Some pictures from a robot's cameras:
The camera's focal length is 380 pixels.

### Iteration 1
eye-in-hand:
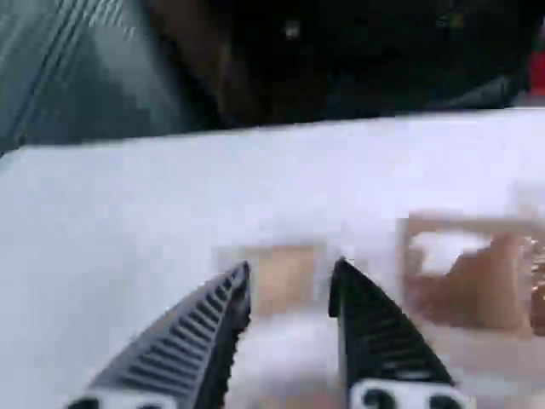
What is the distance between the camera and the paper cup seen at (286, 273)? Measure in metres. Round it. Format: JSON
{"answer_m": 0.34}

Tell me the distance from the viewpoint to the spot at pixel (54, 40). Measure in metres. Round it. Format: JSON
{"answer_m": 0.71}


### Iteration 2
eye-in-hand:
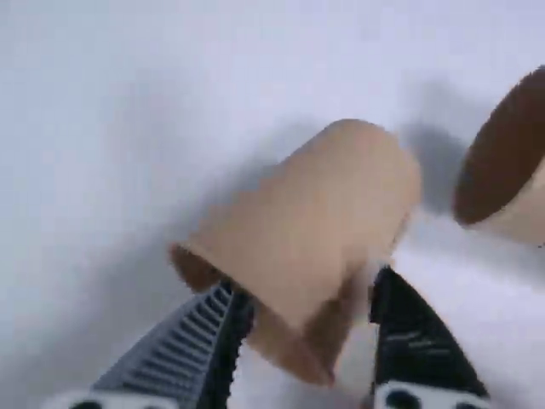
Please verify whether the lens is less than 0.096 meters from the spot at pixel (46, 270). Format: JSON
{"answer": false}

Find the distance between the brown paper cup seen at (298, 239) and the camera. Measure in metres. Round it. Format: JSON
{"answer_m": 0.12}

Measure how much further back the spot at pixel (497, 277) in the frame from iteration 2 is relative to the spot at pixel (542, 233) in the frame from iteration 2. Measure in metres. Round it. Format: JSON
{"answer_m": 0.03}

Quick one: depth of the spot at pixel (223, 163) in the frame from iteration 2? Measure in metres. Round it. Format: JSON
{"answer_m": 0.20}

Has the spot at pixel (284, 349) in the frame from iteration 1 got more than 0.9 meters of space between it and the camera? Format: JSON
{"answer": false}

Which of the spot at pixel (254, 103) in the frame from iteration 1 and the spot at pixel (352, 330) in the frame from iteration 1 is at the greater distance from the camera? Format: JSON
{"answer": "spot at pixel (254, 103) in the frame from iteration 1"}

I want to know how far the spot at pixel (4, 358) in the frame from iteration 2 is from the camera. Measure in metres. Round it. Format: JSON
{"answer_m": 0.16}

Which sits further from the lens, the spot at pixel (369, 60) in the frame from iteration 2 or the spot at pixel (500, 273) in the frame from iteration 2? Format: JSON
{"answer": "spot at pixel (369, 60) in the frame from iteration 2"}

